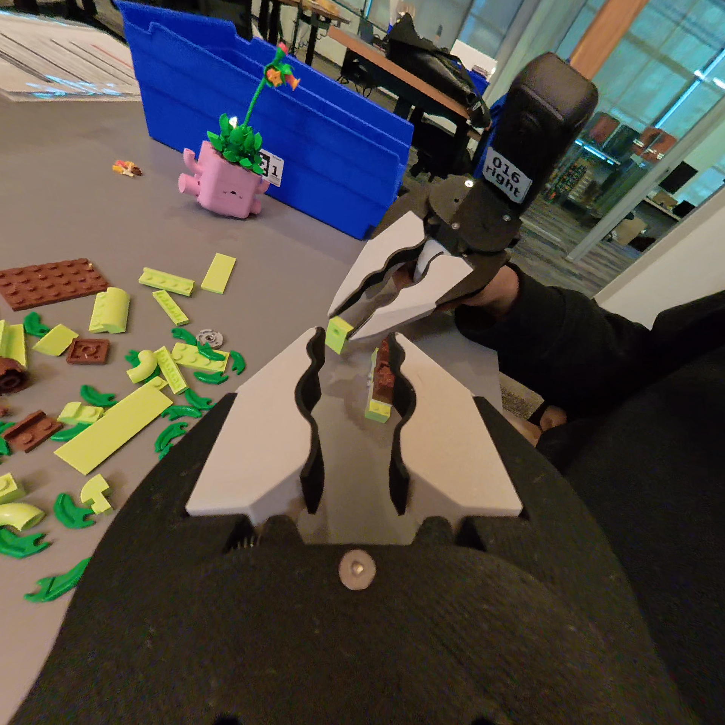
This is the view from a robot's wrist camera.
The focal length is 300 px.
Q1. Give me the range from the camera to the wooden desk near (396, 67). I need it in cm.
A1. 119.9 cm

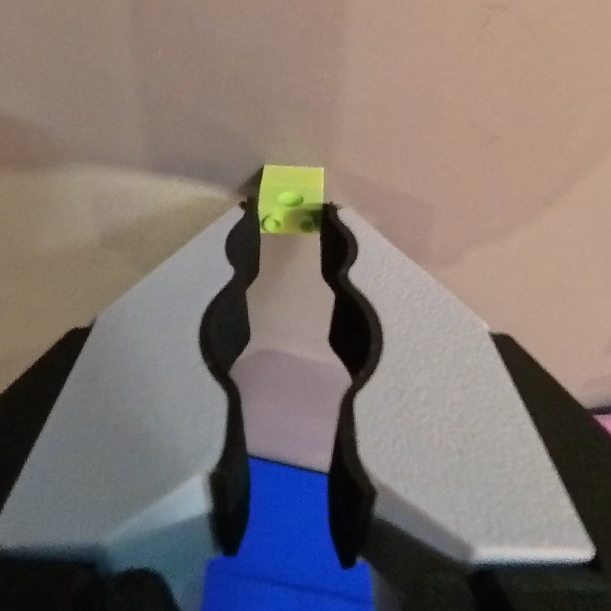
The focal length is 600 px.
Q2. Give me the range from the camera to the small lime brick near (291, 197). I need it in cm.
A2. 14.8 cm

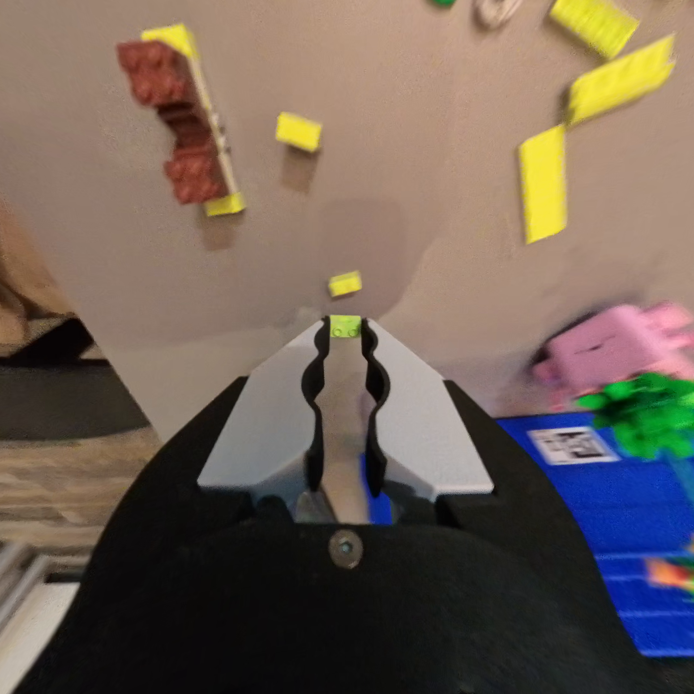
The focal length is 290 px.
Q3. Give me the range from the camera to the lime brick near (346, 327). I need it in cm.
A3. 15.0 cm

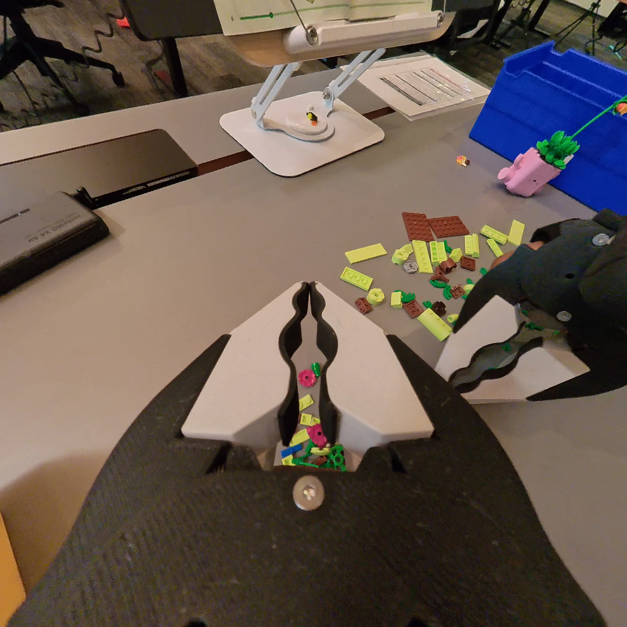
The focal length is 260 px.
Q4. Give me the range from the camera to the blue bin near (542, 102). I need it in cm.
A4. 37.7 cm

